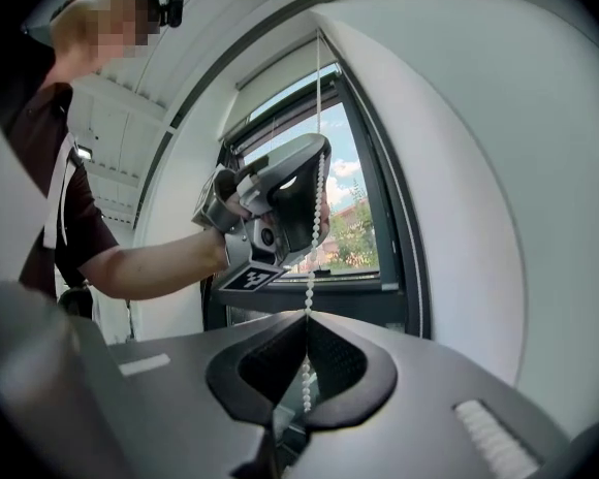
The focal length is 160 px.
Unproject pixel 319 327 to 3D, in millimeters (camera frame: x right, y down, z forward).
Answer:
(12, 54, 87)

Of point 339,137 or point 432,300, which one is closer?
point 432,300

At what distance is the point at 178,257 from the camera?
18.4 cm

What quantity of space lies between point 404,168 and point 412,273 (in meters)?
0.19

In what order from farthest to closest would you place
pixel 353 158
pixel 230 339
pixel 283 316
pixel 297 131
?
1. pixel 297 131
2. pixel 353 158
3. pixel 283 316
4. pixel 230 339

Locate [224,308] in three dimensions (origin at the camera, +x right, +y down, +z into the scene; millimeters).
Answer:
(-335, 304, 631)

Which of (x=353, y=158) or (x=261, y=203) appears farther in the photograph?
(x=353, y=158)

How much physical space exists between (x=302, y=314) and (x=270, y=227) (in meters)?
0.10

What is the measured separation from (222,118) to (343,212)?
37.64 inches

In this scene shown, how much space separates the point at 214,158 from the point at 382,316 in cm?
96.9

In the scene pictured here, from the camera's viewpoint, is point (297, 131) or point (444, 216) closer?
point (444, 216)

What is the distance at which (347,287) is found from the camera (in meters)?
0.31

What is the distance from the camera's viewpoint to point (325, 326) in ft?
0.27

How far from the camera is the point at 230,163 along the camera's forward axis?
30.50 inches

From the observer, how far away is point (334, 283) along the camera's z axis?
0.33 metres

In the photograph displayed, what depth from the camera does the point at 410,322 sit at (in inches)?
8.10

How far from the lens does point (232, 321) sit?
627 millimetres

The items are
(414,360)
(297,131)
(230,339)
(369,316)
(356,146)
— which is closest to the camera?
(414,360)

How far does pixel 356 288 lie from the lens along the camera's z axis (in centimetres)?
29.9

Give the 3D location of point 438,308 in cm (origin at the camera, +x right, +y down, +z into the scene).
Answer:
(21.2, 10.8, 17.7)

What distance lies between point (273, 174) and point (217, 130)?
3.108 ft

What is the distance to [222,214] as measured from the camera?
0.507 ft

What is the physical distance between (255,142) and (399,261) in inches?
33.66
